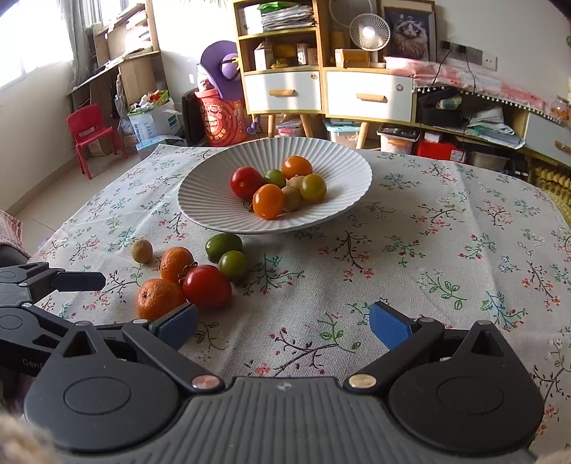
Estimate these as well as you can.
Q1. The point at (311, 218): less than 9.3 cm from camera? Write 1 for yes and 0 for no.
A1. 0

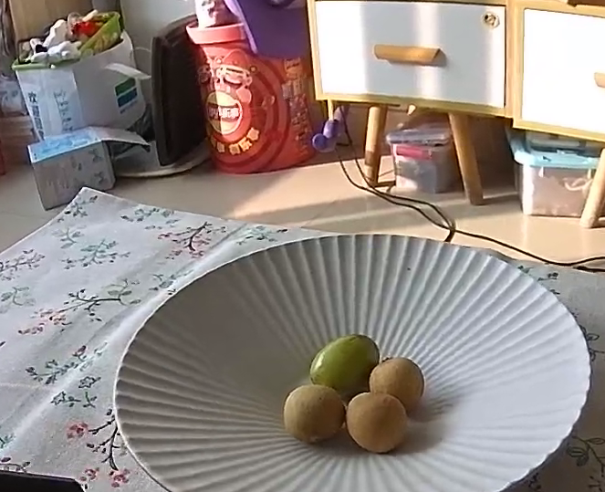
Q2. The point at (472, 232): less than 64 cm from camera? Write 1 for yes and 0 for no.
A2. 0

